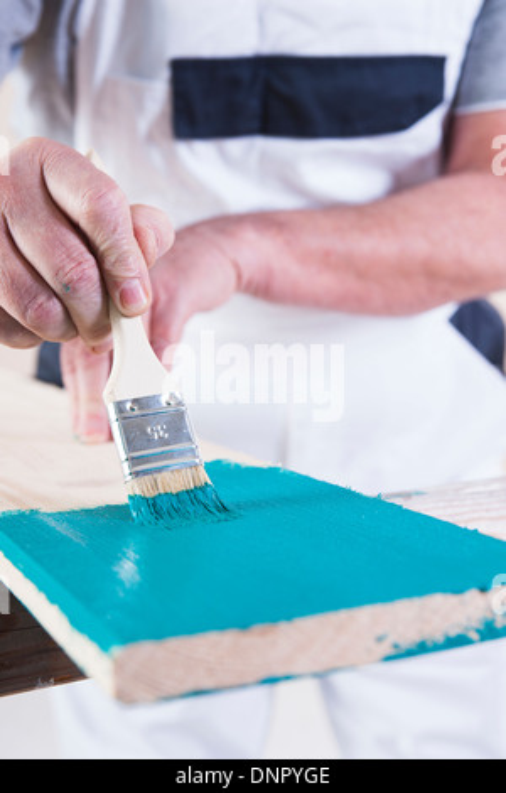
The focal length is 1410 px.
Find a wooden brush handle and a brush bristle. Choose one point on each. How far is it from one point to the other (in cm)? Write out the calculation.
Wooden brush handle: pixel (132, 353), depth ~ 64.8 cm
Brush bristle: pixel (174, 496), depth ~ 62.0 cm
Gap across the image ~ 6.7 cm
Depth gap = 64.8 - 62.0 = 2.8 cm
Distance = sqrt(gap across the image**2 + depth gap**2) = sqrt(6.7**2 + 2.8**2) = 7.3 cm
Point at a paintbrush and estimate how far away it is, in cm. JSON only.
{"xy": [152, 429], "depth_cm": 63.2}
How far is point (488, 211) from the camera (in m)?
0.95
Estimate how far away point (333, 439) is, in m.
0.96
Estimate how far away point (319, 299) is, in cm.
91.3
